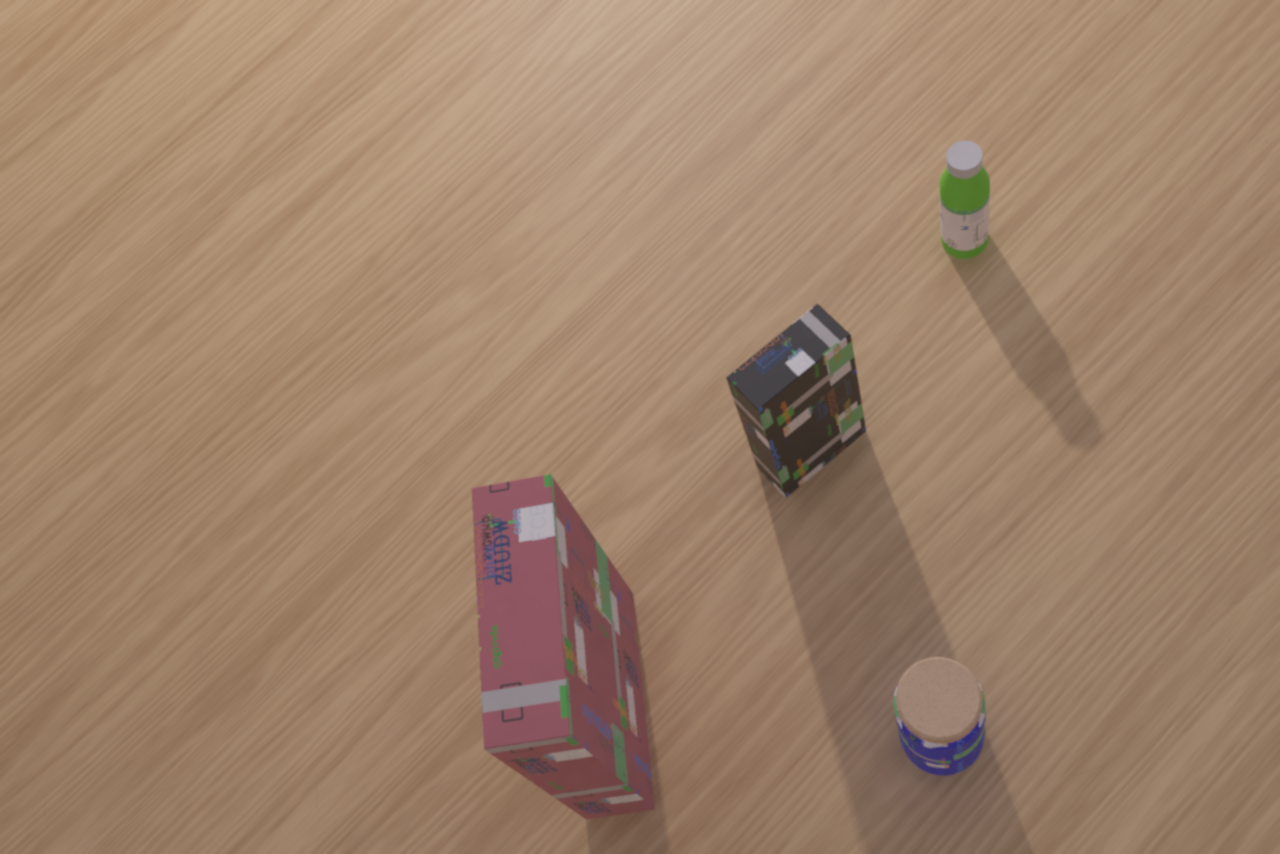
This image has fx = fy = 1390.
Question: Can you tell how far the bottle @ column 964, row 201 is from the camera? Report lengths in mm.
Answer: 1215 mm.

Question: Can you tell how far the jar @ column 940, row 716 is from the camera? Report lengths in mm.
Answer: 1005 mm.

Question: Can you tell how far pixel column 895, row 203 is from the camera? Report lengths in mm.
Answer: 1339 mm.

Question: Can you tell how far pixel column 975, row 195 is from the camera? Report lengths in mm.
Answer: 1211 mm.

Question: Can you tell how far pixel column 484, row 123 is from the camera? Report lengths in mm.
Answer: 1490 mm.

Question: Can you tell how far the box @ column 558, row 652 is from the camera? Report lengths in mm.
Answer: 927 mm.

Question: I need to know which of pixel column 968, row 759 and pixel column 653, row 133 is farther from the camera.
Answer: Pixel column 653, row 133.

